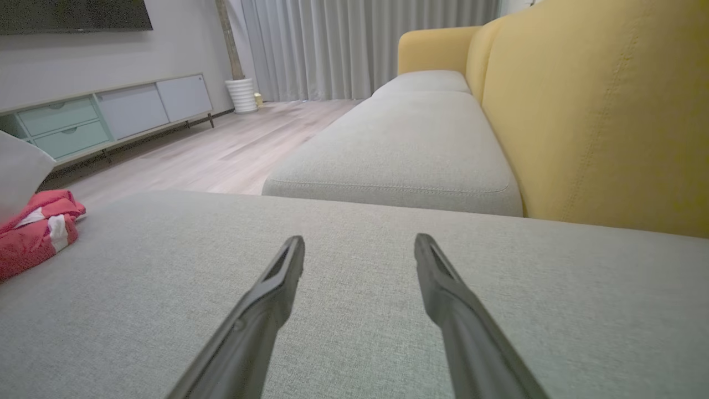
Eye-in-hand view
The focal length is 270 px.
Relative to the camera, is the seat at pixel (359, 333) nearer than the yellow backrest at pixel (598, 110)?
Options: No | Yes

Yes

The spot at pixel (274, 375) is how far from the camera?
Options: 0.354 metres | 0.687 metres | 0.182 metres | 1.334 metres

0.182 metres

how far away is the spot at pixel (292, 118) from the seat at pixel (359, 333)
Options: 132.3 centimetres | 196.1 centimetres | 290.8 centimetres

290.8 centimetres

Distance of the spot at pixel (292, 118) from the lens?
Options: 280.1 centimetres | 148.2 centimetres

280.1 centimetres

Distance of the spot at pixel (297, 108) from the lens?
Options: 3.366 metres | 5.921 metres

3.366 metres

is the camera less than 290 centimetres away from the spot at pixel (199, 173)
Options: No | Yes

Yes

